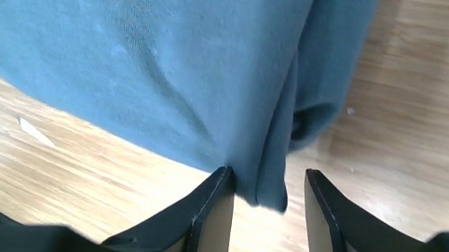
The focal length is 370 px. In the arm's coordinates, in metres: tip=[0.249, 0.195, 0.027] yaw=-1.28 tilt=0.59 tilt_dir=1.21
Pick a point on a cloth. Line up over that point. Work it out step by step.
Cloth: at (201, 33)
Where the gripper would land: (267, 176)
Offset right in the picture ≈ -0.032 m
Offset up in the picture ≈ 0.053 m
Picture right, in the arm's axes = (cos(yaw), sin(yaw)) = (cos(-1.28), sin(-1.28)) = (0.287, -0.958)
Picture up, in the arm's axes = (-sin(yaw), cos(yaw)) = (0.958, 0.287)
Move = offset right · picture right + offset up · picture up = -0.032 · (0.287, -0.958) + 0.053 · (0.958, 0.287) = (0.042, 0.046) m
New position = tip + move = (0.249, 0.195) + (0.042, 0.046) = (0.291, 0.241) m
Distance to move = √(0.042² + 0.046²) = 0.062 m
Lined up before the move (within 0.02 m)? 0.062 ≥ 0.02, so no
